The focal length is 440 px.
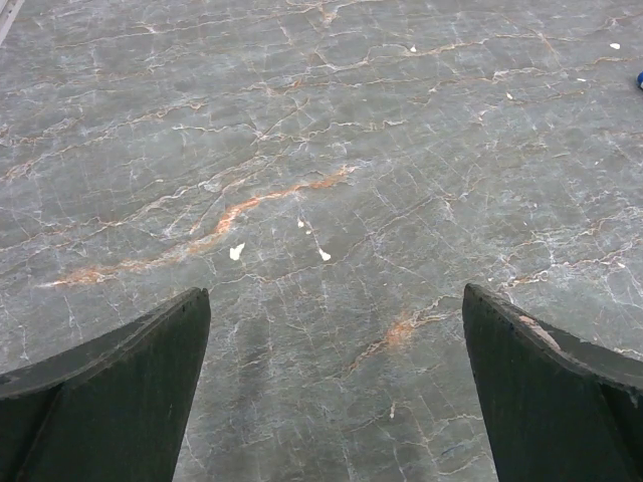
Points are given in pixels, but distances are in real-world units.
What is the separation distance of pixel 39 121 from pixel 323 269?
0.704 ft

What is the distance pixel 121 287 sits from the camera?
0.228 metres

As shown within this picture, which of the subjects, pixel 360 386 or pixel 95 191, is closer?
pixel 360 386

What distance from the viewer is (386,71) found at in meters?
0.309

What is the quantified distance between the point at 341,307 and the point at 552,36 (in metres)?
0.279

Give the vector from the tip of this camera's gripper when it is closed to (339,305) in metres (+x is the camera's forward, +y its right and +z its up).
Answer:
(0.071, 0.004, -0.014)

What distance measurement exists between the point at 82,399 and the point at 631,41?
418mm

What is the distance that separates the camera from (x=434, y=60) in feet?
1.034

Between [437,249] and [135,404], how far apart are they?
0.580ft

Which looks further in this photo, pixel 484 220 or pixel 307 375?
pixel 484 220

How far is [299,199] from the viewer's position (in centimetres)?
25.4

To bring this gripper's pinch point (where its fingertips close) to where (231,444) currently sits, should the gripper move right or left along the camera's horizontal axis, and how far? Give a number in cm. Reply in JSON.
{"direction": "left", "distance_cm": 4.4}

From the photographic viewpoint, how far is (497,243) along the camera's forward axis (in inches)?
9.31

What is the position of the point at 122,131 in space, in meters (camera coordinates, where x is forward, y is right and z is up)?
(0.283, -0.127, 0.070)

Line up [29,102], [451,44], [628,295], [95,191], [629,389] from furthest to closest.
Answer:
[451,44]
[29,102]
[95,191]
[628,295]
[629,389]

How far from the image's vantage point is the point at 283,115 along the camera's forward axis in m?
0.288

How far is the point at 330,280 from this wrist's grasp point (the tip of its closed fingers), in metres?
0.078

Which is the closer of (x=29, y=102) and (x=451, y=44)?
(x=29, y=102)

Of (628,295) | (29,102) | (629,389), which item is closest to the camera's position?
(629,389)

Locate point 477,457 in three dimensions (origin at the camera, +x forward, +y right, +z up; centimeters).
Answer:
(18.3, 6.8, -9.4)

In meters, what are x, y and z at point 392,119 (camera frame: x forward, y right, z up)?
(0.285, 0.047, 0.080)

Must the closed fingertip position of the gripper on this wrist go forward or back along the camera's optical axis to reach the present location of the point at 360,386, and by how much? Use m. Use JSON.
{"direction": "forward", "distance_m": 0.051}

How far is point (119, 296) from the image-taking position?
22.5 cm

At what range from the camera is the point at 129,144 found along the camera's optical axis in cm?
27.8

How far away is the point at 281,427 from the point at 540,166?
213 millimetres

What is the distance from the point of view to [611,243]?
0.771ft

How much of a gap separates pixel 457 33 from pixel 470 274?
208mm
